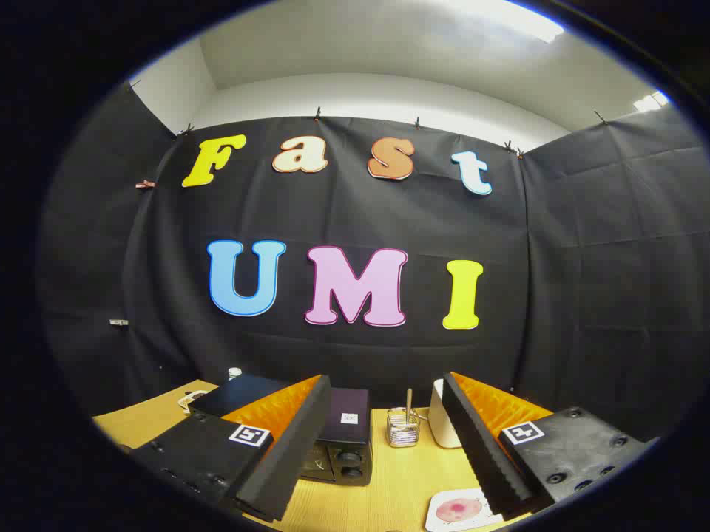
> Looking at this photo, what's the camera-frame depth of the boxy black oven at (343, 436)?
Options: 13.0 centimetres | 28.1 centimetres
28.1 centimetres
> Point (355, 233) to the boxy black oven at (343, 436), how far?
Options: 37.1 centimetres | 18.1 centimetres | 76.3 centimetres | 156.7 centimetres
76.3 centimetres
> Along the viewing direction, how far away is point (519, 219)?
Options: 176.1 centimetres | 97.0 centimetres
97.0 centimetres
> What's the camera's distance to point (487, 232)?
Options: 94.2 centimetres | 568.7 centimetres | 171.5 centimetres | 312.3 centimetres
94.2 centimetres
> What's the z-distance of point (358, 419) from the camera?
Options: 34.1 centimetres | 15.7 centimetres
34.1 centimetres
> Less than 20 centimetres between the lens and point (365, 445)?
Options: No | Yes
No
